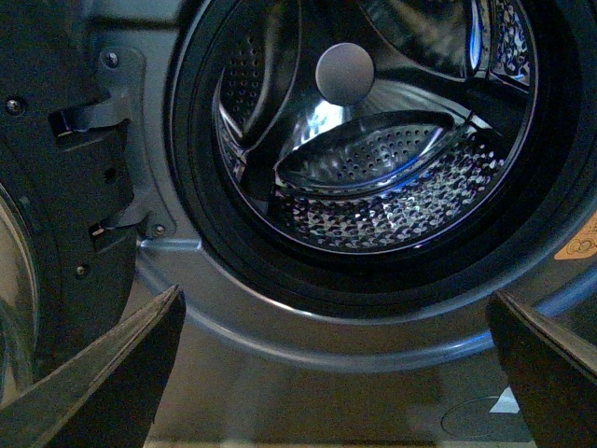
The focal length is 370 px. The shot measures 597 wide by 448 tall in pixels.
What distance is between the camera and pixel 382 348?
433 millimetres

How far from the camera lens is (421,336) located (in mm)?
426

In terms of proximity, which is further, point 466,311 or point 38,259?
point 466,311

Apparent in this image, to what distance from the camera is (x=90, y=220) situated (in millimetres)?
268

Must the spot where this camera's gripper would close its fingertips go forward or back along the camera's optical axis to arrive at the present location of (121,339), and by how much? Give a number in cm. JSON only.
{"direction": "back", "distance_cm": 2.7}

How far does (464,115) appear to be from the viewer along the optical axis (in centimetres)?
73.0

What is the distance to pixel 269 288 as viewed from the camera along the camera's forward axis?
15.47 inches

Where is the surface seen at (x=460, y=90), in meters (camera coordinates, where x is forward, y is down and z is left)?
(0.716, -0.270, -0.314)

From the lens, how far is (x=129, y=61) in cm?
26.1

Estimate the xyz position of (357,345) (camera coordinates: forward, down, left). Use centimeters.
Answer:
(43.0, 13.4, -6.9)

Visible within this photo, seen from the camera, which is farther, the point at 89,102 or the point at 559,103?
the point at 559,103

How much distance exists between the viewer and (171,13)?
0.24m

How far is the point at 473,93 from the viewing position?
2.280 ft

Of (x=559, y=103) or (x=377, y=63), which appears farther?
(x=377, y=63)

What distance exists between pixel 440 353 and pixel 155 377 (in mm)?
416

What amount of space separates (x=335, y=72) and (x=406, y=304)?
461 mm

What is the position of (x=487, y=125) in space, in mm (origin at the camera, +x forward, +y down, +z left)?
(653, -183, -334)

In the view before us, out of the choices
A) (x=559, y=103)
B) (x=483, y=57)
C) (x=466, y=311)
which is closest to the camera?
(x=559, y=103)

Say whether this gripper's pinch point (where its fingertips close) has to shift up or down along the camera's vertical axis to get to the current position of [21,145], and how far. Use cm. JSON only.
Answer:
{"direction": "up", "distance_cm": 6.7}

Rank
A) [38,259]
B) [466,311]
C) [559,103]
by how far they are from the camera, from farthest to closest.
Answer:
[466,311] → [559,103] → [38,259]

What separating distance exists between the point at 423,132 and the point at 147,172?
23.47 inches

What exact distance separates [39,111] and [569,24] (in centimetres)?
36.4

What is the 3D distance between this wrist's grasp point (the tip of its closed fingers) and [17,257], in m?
0.22

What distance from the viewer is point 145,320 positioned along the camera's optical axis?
80 mm

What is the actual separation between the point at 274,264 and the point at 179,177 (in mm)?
138

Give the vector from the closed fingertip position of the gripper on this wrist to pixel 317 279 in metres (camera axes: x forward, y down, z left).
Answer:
(0.323, 0.039, -0.012)

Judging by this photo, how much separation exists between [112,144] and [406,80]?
0.60m
